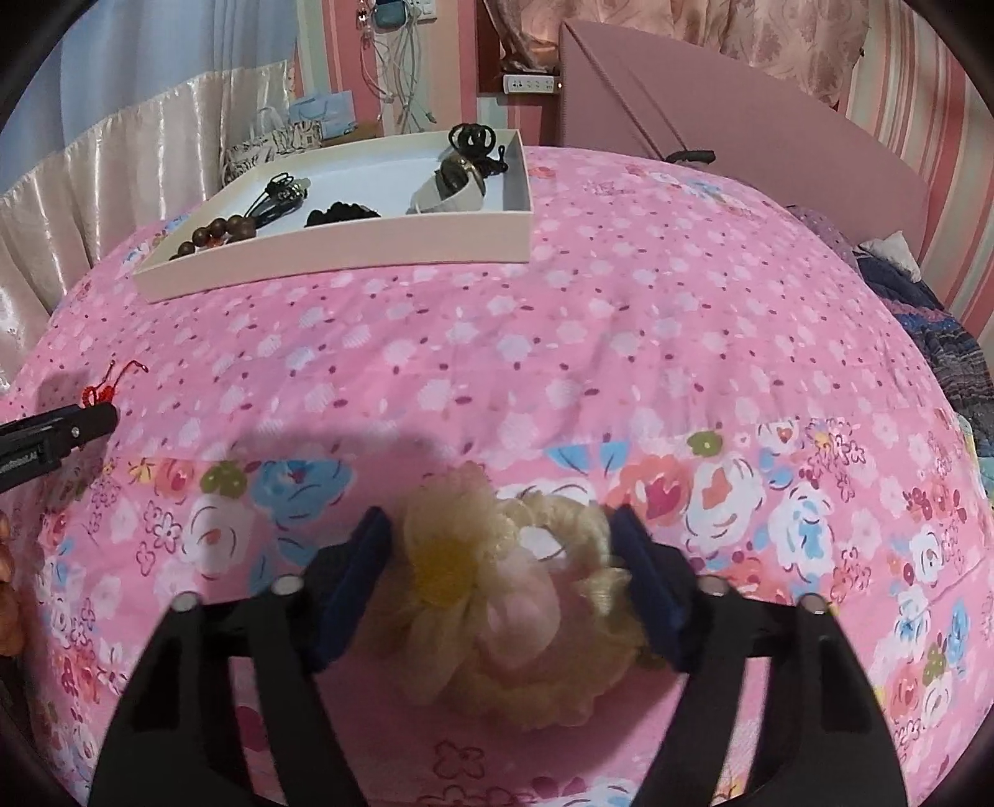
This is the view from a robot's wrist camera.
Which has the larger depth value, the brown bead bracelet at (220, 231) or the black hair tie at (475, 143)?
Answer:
the black hair tie
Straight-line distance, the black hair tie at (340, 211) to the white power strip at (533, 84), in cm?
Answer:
96.6 centimeters
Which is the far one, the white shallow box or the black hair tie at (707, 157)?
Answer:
the black hair tie
